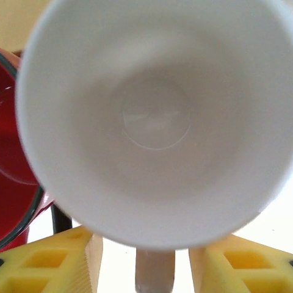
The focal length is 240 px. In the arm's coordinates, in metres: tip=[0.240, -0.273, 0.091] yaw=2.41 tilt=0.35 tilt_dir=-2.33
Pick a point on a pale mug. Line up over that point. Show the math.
Pale mug: at (160, 116)
Spot straight below the gripper: (144, 184)
Error right in the picture: about 0.010 m
Error up in the picture: about 0.048 m
Picture right, in the arm's axes = (cos(yaw), sin(yaw)) = (cos(2.41), sin(2.41)) = (-0.744, 0.668)
Picture up, in the arm's axes = (-sin(yaw), cos(yaw)) = (-0.668, -0.744)
Move = error right * picture right + error up * picture up = 0.010 * (-0.744, 0.668) + 0.048 * (-0.668, -0.744) = (-0.040, -0.029) m
Target = tip + move = (0.240, -0.273) + (-0.040, -0.029) = (0.200, -0.302) m
Distance to move = sqrt((-0.040)^2 + (-0.029)^2) = 0.049 m
Lined up before the move (within 0.02 m)? 0.049 >= 0.02, so no
